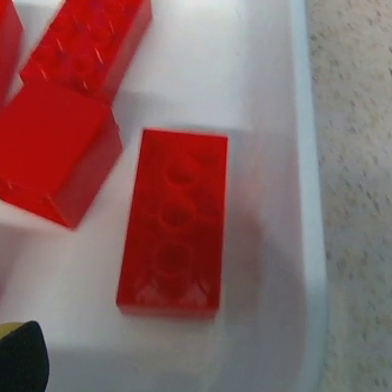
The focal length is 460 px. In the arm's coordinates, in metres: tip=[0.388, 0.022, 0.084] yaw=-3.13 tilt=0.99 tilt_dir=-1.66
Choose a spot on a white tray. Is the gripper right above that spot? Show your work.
White tray: at (298, 124)
Where the gripper would land: (238, 378)
Error right in the picture: about 0.010 m
Error up in the picture: about 0.060 m
Picture right, in the arm's axes = (cos(yaw), sin(yaw)) = (cos(-3.13), sin(-3.13)) = (-1.000, -0.012)
Picture up, in the arm's axes = (-sin(yaw), cos(yaw)) = (0.012, -1.000)
Move = error right * picture right + error up * picture up = 0.010 * (-1.000, -0.012) + 0.060 * (0.012, -1.000) = (-0.009, -0.060) m
Target = tip + move = (0.388, 0.022) + (-0.009, -0.060) = (0.379, -0.038) m
Distance to move = sqrt((-0.009)^2 + (-0.060)^2) = 0.061 m
Lined up (within 0.02 m)? 0.061 >= 0.02, so no
